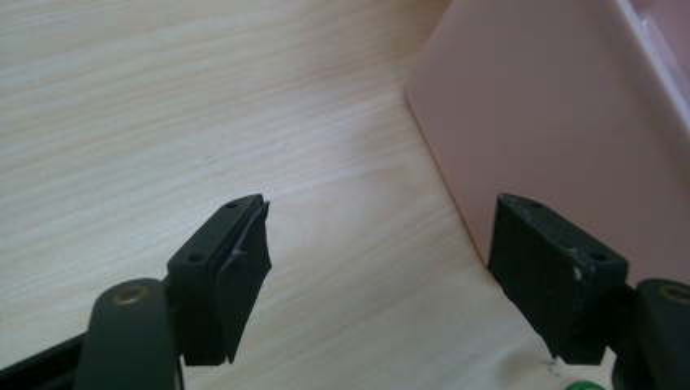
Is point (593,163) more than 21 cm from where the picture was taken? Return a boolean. false
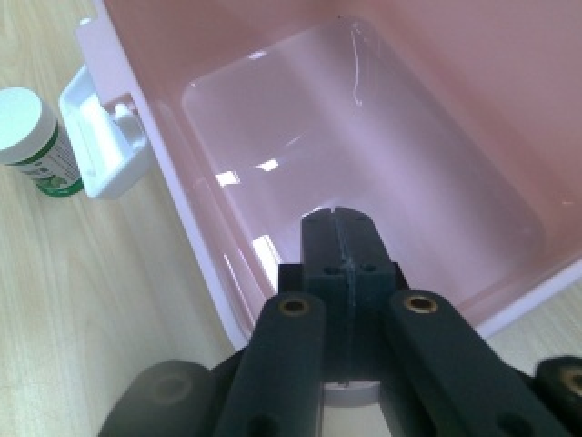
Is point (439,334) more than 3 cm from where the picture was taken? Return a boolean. true
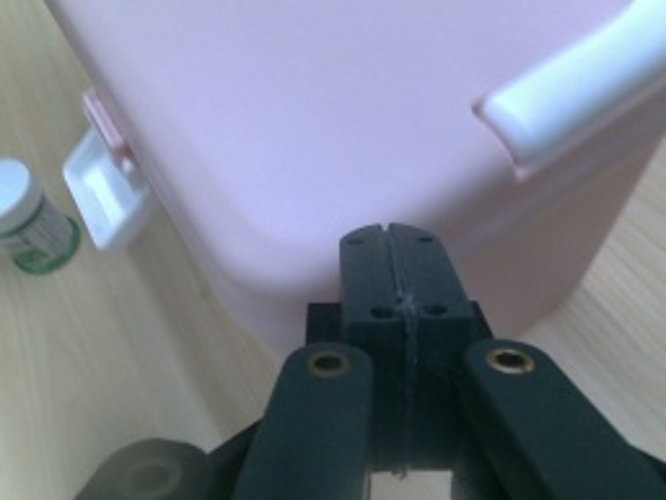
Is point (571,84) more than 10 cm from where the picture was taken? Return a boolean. true
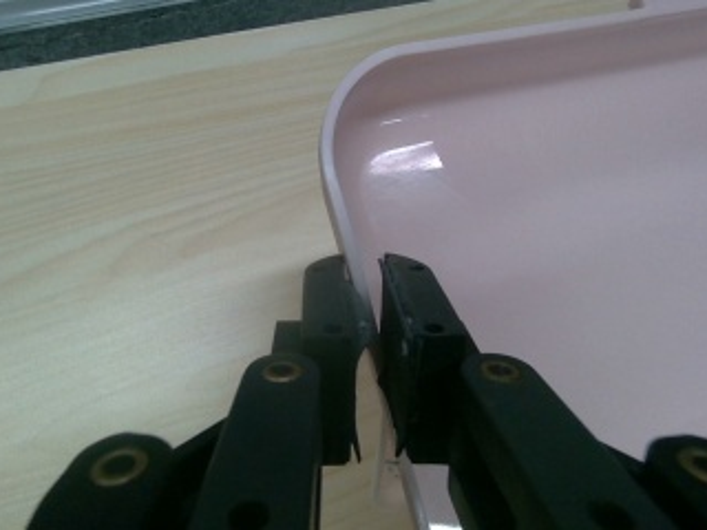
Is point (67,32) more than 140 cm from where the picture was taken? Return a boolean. false
